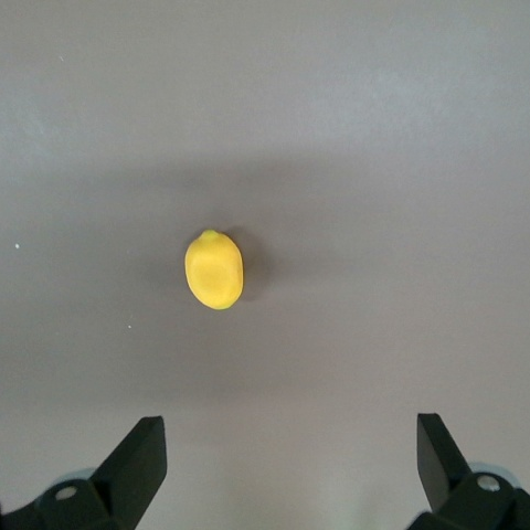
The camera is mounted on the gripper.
What is the remaining forward travel for the fingers to reach the yellow lemon? Answer: 29.1 cm
How far to the side of the end effector does the yellow lemon lie? Answer: Left by 9.9 cm
Up or down from the gripper's aim in the wrist cam: how far to the yellow lemon? Answer: Up by 3.3 cm
